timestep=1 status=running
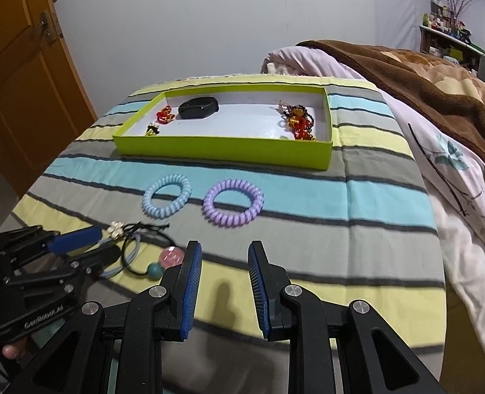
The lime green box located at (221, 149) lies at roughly 24 cm from the camera.
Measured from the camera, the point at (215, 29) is 104 cm away.
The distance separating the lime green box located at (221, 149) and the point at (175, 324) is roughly 19 cm.
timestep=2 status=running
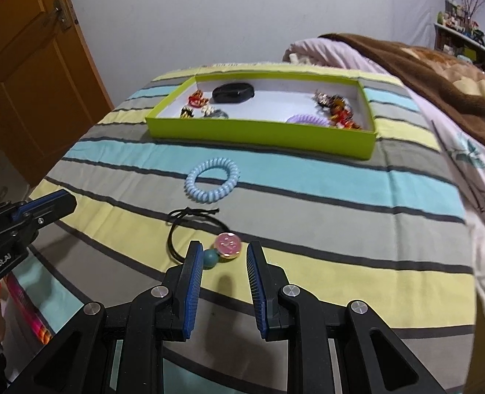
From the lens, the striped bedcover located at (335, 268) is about 15 cm away.
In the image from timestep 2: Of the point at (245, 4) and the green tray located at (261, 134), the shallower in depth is the green tray located at (261, 134).
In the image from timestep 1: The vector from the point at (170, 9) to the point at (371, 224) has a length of 137 cm.
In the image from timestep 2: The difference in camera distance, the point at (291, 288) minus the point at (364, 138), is -11 cm.
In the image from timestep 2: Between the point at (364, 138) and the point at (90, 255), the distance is 29 cm.
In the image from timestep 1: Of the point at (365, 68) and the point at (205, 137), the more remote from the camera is the point at (365, 68).
